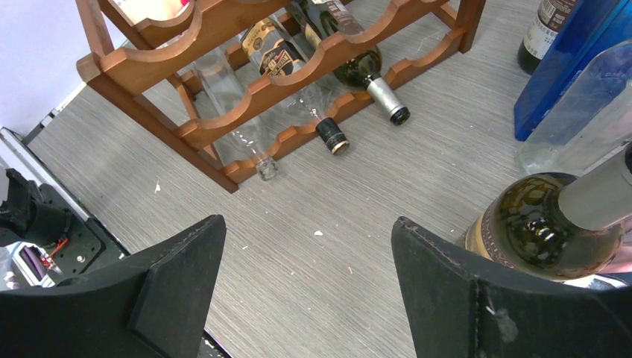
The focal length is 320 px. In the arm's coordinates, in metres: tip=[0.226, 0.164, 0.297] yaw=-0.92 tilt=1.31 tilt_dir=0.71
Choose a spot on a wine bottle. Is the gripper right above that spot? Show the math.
Wine bottle: at (273, 52)
Where the gripper would land: (355, 289)
Gap right in the picture ≈ -0.093 m
Gap up in the picture ≈ 0.321 m
Picture right, in the arm's axes = (cos(yaw), sin(yaw)) = (cos(-0.92), sin(-0.92)) = (0.606, -0.796)
Picture up, in the arm's axes = (-sin(yaw), cos(yaw)) = (0.796, 0.606)
Move = gap right × picture right + gap up × picture up = -0.093 × (0.606, -0.796) + 0.321 × (0.796, 0.606) = (0.199, 0.269) m
Goal = tip + move = (0.226, 0.164) + (0.199, 0.269) = (0.425, 0.433) m
Length of the move = √(0.199² + 0.269²) = 0.335 m
Lined up (within 0.02 m)? 0.335 ≥ 0.02, so no
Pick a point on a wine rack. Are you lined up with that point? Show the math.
Wine rack: at (121, 71)
Where the gripper would land: (355, 289)
Gap right in the picture ≈ -0.163 m
Gap up in the picture ≈ 0.148 m
Picture right, in the arm's axes = (cos(yaw), sin(yaw)) = (cos(-0.92), sin(-0.92)) = (0.606, -0.796)
Picture up, in the arm's axes = (-sin(yaw), cos(yaw)) = (0.796, 0.606)
Move = gap right × picture right + gap up × picture up = -0.163 × (0.606, -0.796) + 0.148 × (0.796, 0.606) = (0.019, 0.219) m
Goal = tip + move = (0.226, 0.164) + (0.019, 0.219) = (0.245, 0.383) m
Length of the move = √(0.019² + 0.219²) = 0.220 m
Lined up (within 0.02 m)? 0.220 ≥ 0.02, so no
